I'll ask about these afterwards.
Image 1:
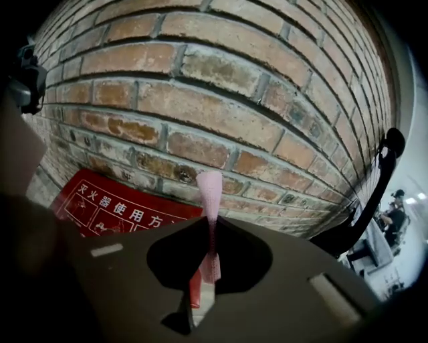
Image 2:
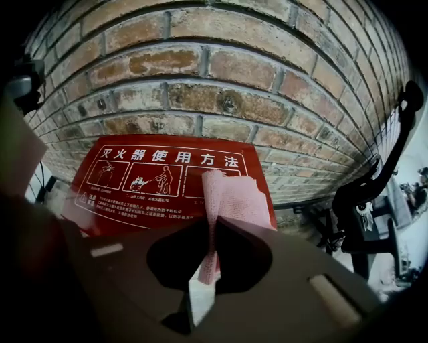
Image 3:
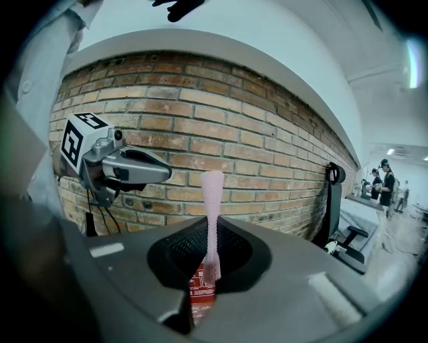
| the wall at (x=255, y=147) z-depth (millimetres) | 401 |
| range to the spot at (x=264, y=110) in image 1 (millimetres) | 131 |
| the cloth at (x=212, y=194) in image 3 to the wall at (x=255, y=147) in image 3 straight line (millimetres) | 365 |
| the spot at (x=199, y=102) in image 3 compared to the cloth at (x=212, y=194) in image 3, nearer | cloth at (x=212, y=194) in image 3 |
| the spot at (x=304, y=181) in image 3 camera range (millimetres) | 511 |
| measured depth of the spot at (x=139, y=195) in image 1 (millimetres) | 186 |
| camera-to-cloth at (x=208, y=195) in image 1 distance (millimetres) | 99 |
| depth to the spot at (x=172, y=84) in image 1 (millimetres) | 111 |
